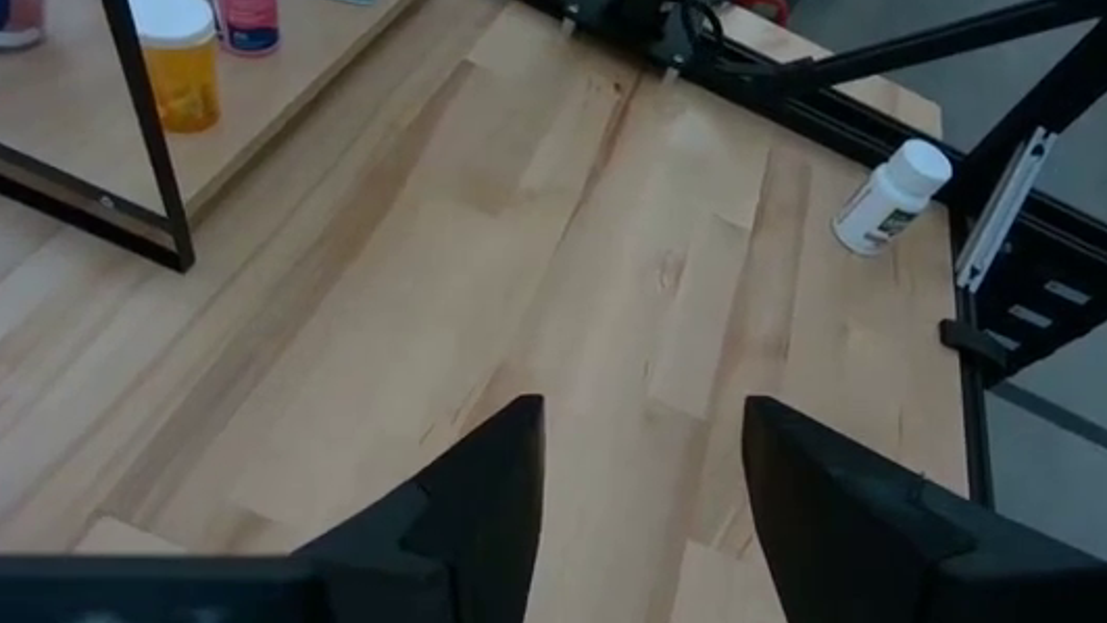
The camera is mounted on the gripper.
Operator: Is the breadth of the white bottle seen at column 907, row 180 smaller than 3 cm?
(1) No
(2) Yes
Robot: (1) No
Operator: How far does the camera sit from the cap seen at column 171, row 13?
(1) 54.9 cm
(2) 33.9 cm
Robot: (2) 33.9 cm
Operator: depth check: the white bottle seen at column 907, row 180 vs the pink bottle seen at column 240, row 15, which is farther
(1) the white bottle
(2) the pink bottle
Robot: (1) the white bottle
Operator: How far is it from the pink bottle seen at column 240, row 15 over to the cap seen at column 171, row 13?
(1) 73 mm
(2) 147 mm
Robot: (1) 73 mm
